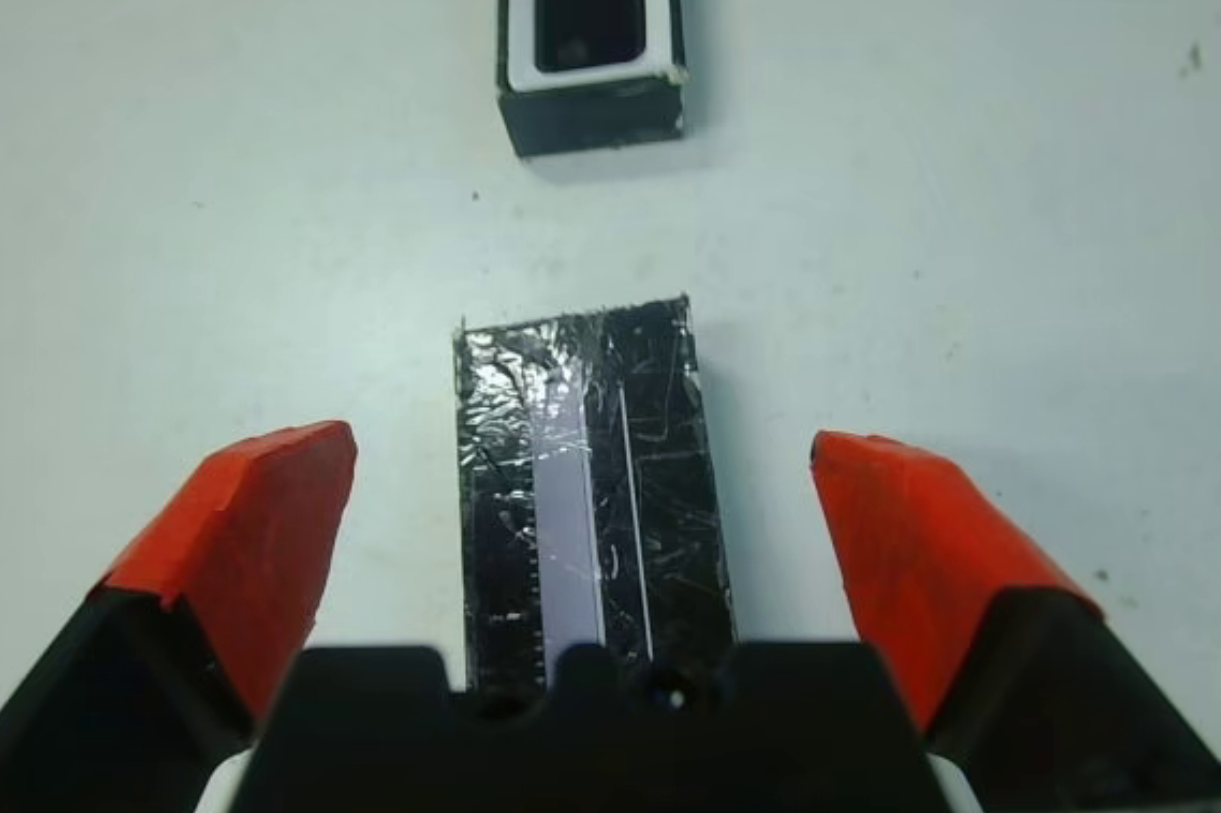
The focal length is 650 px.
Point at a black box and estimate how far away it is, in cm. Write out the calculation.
Pixel: (591, 31)
Endpoints: (498, 58), (683, 58)
Span in the image = 683 − 498 = 185 px
Physical span ≈ 4.9 cm
Depth = focal length × physical span ÷ span in the image = 650 × 4.9 ÷ 185 = 17.2 cm
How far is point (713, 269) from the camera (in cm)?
17.2
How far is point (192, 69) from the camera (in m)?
0.218
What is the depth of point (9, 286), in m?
0.206
